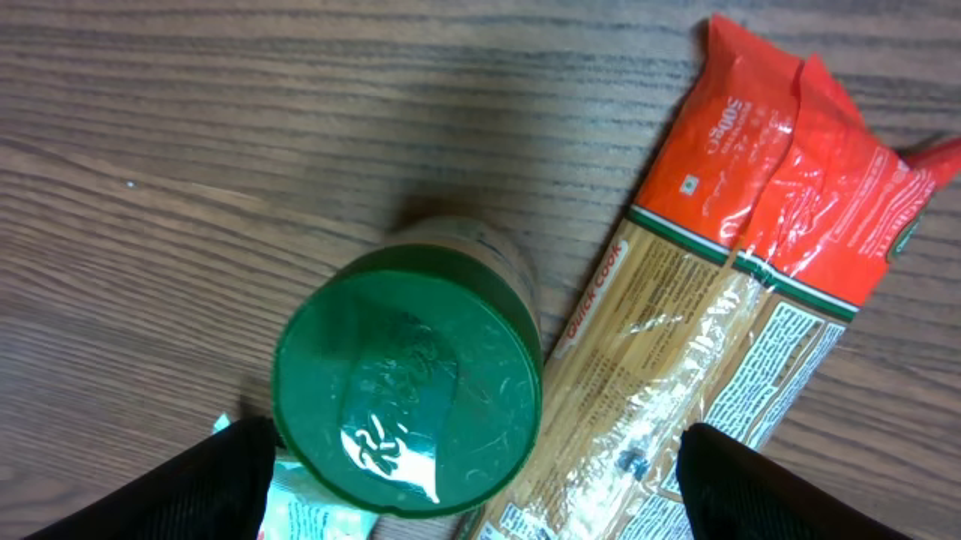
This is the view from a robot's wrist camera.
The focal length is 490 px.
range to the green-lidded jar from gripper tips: 0.026 m
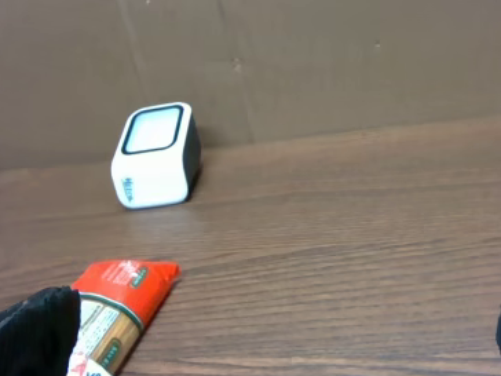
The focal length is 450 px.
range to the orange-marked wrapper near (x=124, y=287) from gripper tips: 0.303 m
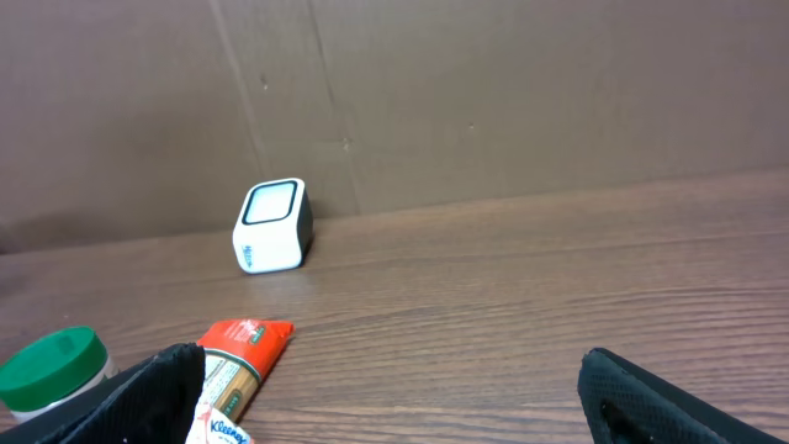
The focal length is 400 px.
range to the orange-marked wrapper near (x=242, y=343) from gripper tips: 0.303 m
